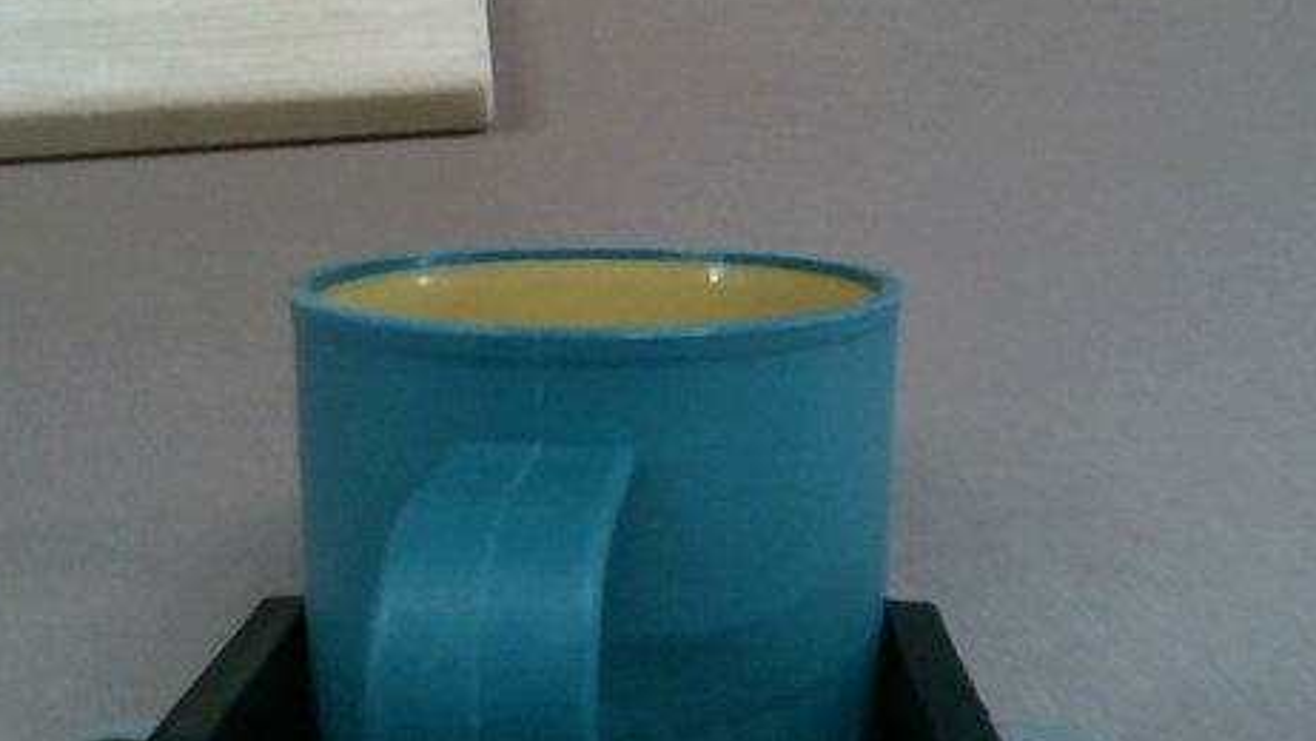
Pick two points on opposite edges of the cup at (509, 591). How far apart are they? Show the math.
Actual size: about 7.0 cm
Endpoints: (306, 591), (884, 591)
Apparent size = 884 - 306 = 578 px
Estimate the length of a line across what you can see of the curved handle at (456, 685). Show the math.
Actual size: about 2.0 cm
Endpoints: (369, 680), (596, 695)
Apparent size = sqrt((596 - 369)^2 + (695 - 680)^2) = 227 px
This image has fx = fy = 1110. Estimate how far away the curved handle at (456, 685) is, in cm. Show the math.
Depth = focal length * actual size / apparent size = 1110 * 2.0 / 227 = 9.8 cm
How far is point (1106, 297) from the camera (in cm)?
26.0
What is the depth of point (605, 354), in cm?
10.7
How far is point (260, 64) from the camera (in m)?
0.268
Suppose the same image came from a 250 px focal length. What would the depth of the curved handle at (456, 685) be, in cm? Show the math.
Depth = focal length * actual size / apparent size = 250 * 2.0 / 227 = 2.2 cm
